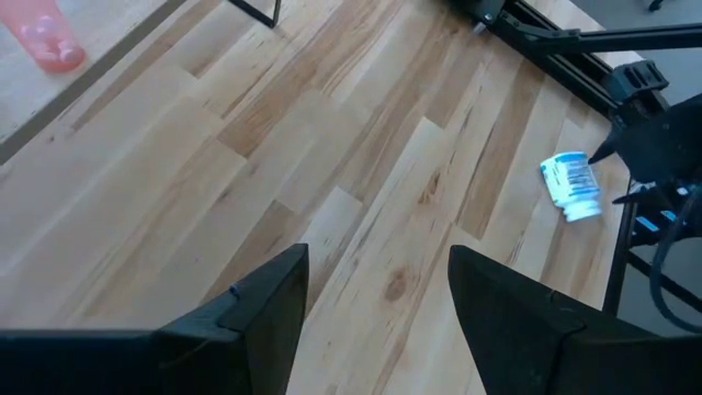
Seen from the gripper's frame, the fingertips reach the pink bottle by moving 0.18 m left, 0.08 m up and 0.11 m forward.
